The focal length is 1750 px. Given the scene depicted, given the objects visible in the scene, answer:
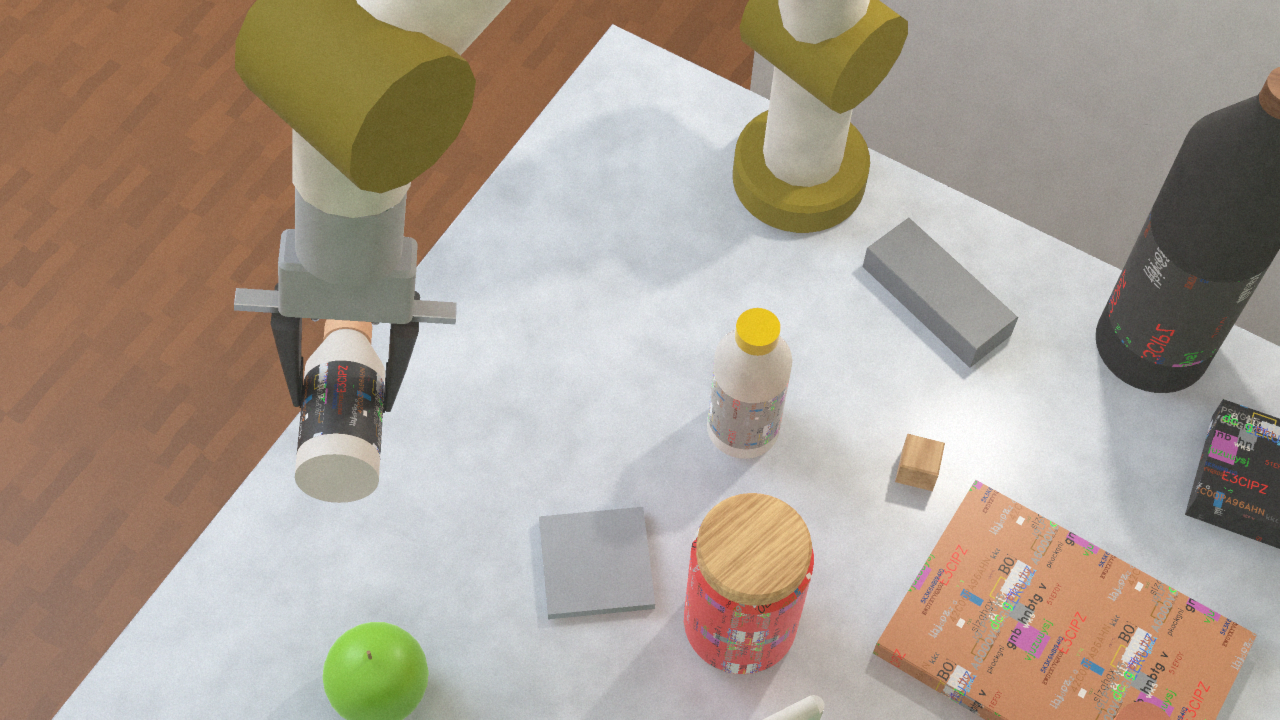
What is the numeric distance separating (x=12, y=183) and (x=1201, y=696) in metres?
1.577

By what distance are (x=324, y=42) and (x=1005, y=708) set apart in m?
0.647

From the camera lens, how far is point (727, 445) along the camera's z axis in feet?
4.178

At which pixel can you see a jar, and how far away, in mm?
(747,583), 1089 mm

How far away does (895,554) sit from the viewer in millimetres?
1248

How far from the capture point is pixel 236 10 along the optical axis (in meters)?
2.305

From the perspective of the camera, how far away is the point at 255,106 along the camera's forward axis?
7.305 ft

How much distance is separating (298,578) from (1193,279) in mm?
652

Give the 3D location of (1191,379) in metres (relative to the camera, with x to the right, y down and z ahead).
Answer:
(0.413, 0.015, 1.310)

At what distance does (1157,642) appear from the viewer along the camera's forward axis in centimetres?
119.9

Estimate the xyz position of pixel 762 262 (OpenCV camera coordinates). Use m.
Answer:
(0.096, -0.076, 1.370)

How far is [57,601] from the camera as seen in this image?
1887 mm

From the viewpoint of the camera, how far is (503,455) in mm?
1282

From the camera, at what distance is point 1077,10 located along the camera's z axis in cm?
164.2

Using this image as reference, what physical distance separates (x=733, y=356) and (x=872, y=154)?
1.026ft

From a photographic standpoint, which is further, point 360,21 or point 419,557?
point 419,557

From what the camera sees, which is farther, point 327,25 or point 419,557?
point 419,557

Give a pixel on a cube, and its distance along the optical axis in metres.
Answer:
[920,462], 1.254 metres

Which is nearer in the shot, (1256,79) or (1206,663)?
(1206,663)
